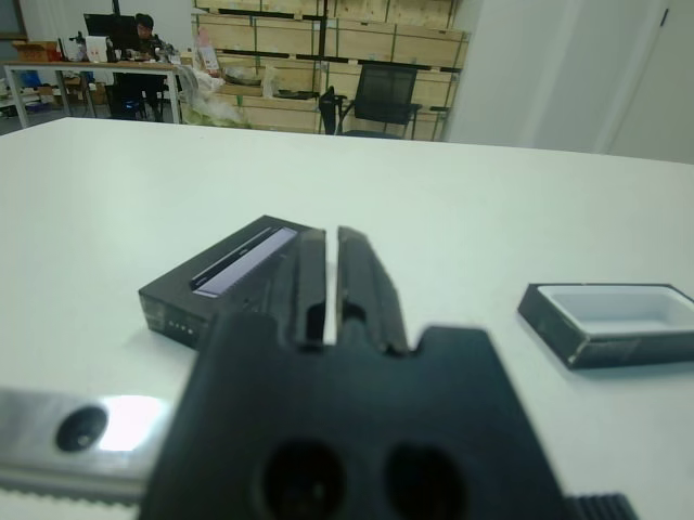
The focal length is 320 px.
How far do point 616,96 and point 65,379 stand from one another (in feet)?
11.439

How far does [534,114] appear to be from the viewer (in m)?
2.518

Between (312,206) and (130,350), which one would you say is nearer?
(130,350)

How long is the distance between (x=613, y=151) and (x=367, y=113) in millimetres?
2018

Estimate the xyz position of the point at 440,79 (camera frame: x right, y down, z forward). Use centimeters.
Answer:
(90.5, -146.4, 257.0)

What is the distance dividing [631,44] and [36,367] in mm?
3500

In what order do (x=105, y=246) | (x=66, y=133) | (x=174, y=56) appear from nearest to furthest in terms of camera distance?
(x=105, y=246) < (x=66, y=133) < (x=174, y=56)

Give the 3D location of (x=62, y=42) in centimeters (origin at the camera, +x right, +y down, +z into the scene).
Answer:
(-248.0, -204.3, 289.0)

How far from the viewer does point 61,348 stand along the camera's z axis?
16.0 cm

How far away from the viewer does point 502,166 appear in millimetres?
536

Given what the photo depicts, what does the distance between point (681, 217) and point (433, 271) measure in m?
0.406

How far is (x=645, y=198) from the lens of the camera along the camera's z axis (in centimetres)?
44.9

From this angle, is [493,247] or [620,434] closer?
[620,434]

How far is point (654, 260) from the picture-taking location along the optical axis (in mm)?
287

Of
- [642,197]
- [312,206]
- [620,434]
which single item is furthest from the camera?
[642,197]

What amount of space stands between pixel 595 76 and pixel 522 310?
3171 mm

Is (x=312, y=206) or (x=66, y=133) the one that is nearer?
(x=312, y=206)

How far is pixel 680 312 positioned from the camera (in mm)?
191

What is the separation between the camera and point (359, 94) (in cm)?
244.6

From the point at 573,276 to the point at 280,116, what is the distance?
9.070ft

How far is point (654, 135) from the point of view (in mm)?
2187

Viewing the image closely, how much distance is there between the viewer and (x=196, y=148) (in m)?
0.499

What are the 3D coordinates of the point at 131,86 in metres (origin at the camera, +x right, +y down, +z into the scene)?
(-1.975, -1.765, 3.195)
